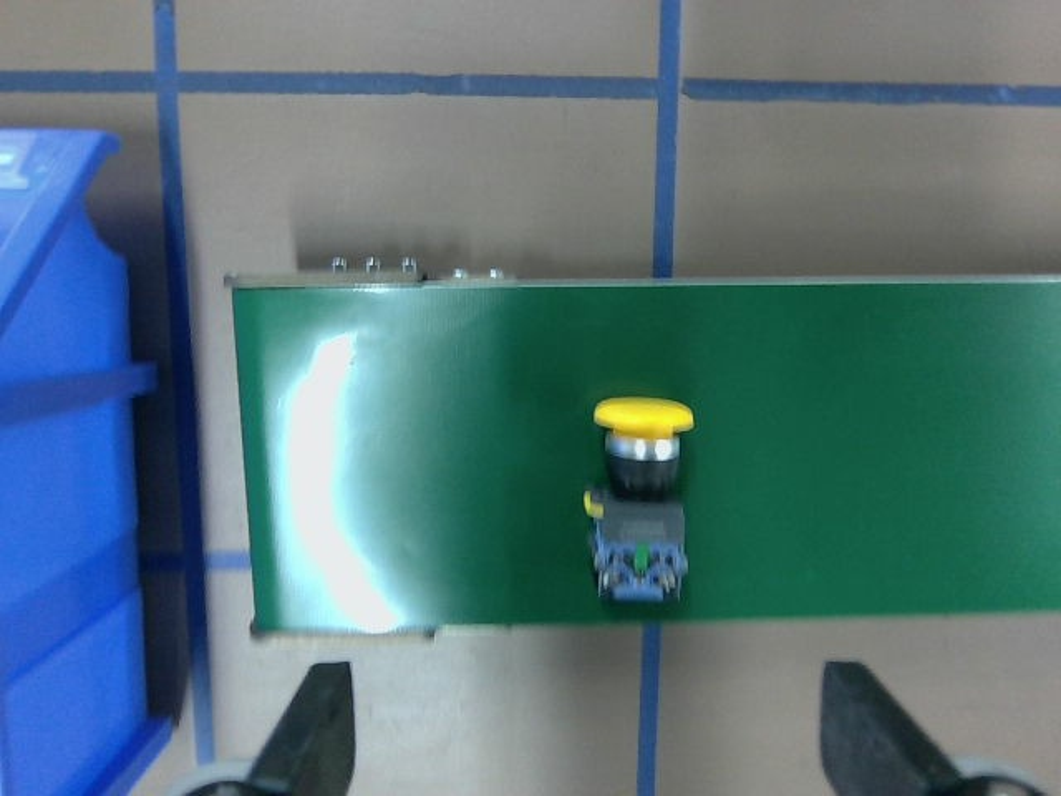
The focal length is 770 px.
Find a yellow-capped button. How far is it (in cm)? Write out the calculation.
Location: (647, 418)
Edges: (594, 417), (693, 417)
Size in the image = 693 − 594 = 99 px
Real size ≈ 4.4 cm
Distance = focal length × real size ÷ size in the image = 770 × 4.4 ÷ 99 = 34.2 cm
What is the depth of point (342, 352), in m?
0.334
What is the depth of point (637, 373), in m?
0.342
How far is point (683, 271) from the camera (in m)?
0.410
